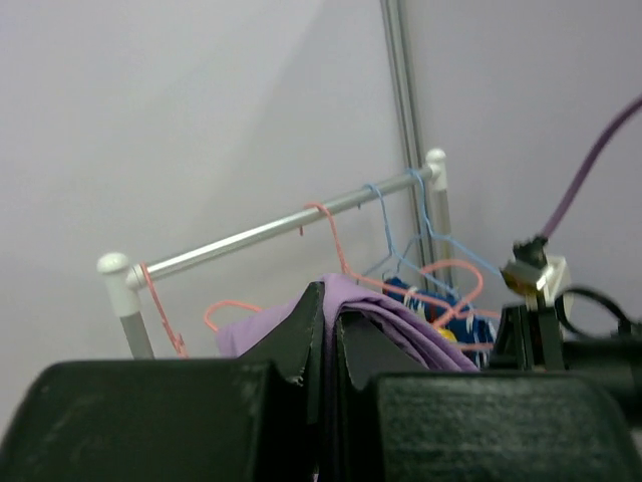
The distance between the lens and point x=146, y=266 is 0.40m.
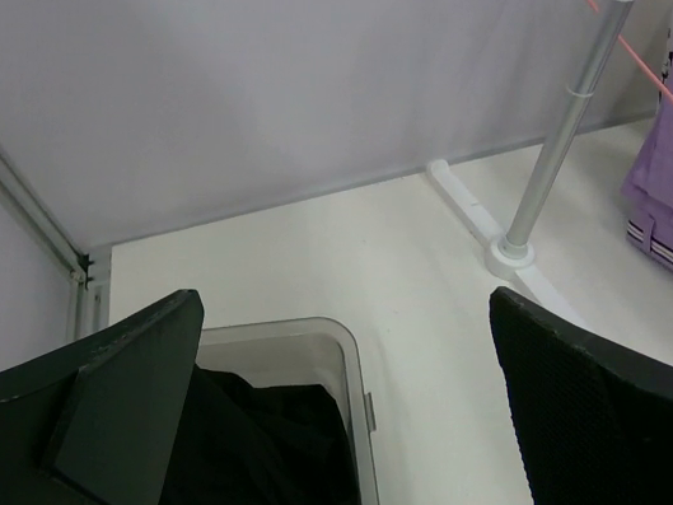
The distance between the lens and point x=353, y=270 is 0.65m.
